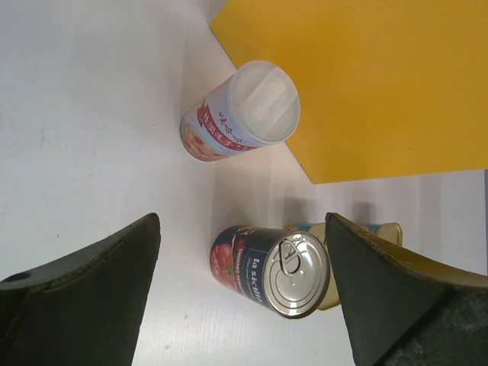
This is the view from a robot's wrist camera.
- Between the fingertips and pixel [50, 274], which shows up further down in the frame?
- Pixel [50, 274]
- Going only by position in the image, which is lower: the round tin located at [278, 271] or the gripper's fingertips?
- The round tin located at [278, 271]
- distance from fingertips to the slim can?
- About 99mm
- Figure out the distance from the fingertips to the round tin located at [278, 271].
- About 116mm
